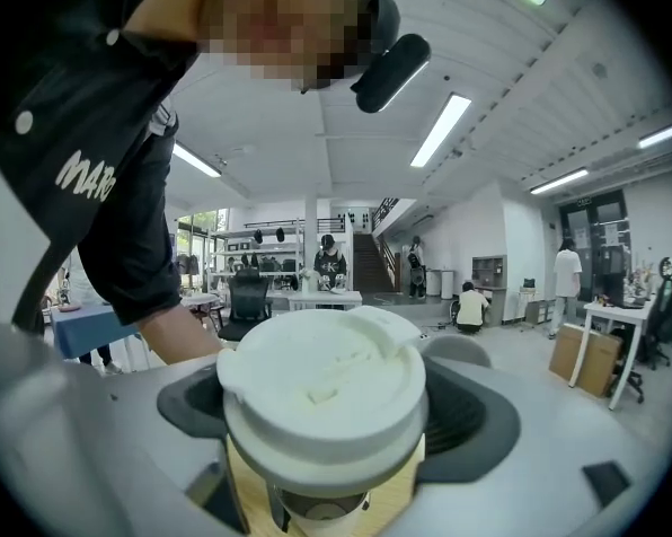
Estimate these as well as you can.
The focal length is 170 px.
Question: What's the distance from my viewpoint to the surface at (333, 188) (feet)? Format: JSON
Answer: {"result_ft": 11.4}

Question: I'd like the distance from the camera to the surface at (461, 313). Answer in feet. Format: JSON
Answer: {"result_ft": 8.0}

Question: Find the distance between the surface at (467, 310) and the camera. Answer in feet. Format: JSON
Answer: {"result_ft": 7.8}

